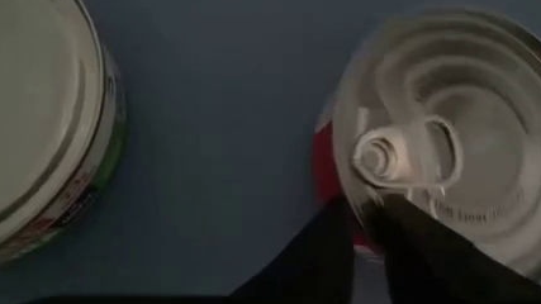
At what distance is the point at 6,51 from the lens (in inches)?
3.72

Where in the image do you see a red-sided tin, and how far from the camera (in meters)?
[475, 139], 0.107 meters

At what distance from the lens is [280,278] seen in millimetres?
63

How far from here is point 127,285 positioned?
0.384ft

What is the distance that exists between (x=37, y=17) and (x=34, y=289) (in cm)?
6.8

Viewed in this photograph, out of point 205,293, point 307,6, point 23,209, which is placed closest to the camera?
point 23,209

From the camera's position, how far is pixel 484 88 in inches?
4.18

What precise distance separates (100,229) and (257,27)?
3.00 inches

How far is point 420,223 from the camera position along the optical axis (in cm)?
8.2

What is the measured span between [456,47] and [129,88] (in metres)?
0.093

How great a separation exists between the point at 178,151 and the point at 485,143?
0.088 meters

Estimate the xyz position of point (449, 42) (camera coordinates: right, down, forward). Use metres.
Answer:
(0.047, -0.029, 0.103)

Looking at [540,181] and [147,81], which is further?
[147,81]

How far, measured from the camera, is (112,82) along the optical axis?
0.103 metres

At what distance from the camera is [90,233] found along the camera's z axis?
119 mm

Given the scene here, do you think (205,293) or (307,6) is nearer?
(205,293)

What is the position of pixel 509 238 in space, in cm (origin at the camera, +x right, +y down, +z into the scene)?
(6.3, 2.3, 10.1)

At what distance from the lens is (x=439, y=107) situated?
0.350 feet
